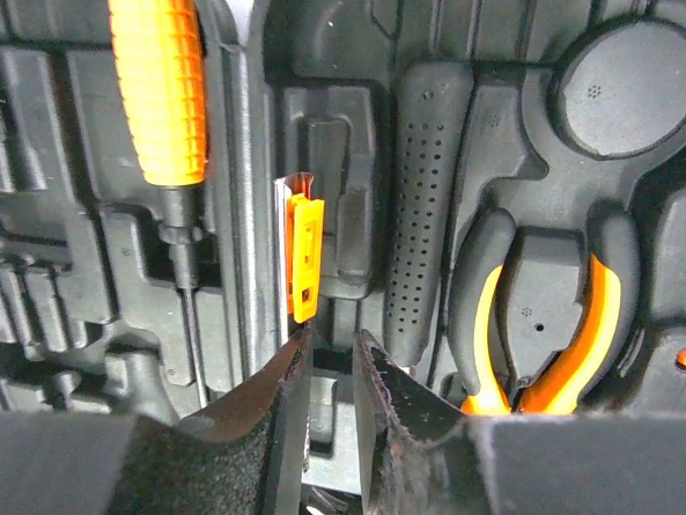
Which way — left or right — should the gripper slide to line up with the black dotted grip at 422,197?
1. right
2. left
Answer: 1
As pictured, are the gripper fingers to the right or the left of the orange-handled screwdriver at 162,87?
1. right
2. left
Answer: 1
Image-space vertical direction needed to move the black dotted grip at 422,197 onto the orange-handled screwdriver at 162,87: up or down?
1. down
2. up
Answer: 2
